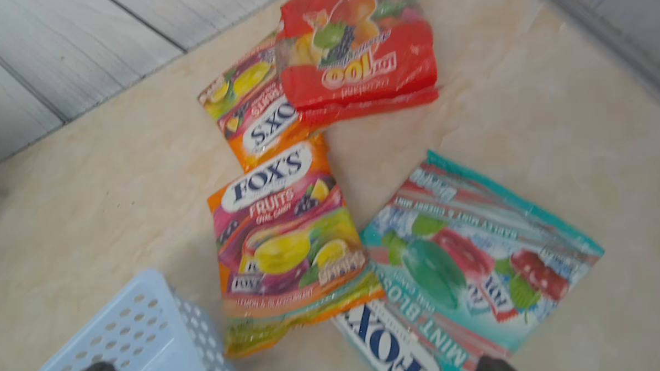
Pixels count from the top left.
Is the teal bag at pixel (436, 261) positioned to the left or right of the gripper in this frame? My answer: right.
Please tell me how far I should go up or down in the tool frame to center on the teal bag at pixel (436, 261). Go 9.6 cm down.
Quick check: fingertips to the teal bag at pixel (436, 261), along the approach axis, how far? 14.7 cm forward.
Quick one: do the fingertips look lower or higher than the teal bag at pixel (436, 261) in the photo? In the photo, the fingertips appear lower than the teal bag at pixel (436, 261).
